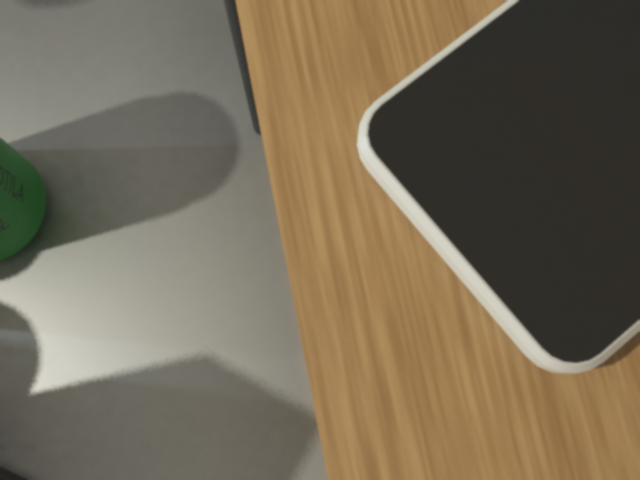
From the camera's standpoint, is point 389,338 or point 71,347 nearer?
point 389,338

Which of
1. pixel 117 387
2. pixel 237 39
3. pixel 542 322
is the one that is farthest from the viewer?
pixel 117 387

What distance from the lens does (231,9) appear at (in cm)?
30.3

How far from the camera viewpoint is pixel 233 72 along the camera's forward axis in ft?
1.49

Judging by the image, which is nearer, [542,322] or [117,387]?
[542,322]

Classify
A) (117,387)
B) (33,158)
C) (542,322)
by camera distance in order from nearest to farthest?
(542,322) → (117,387) → (33,158)

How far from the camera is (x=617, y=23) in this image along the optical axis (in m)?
0.17

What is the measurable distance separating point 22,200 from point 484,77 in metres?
0.31

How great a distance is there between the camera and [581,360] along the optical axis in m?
0.15

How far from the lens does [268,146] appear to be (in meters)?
0.17

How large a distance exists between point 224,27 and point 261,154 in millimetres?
89

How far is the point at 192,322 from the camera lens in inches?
16.56

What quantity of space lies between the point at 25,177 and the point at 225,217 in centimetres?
11.3

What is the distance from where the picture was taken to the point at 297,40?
0.17 metres

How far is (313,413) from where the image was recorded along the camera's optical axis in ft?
1.34

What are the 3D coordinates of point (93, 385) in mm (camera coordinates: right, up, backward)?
(-129, -83, -413)

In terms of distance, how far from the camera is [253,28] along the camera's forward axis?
0.575 ft

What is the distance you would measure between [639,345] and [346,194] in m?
0.07

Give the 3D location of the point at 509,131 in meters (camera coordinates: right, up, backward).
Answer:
(0.042, 0.024, -0.161)

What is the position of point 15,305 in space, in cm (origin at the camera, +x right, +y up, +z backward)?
(-17.7, -3.8, -42.2)

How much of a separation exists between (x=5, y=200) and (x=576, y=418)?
0.32m

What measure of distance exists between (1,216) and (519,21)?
305 mm

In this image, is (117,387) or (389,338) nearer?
(389,338)
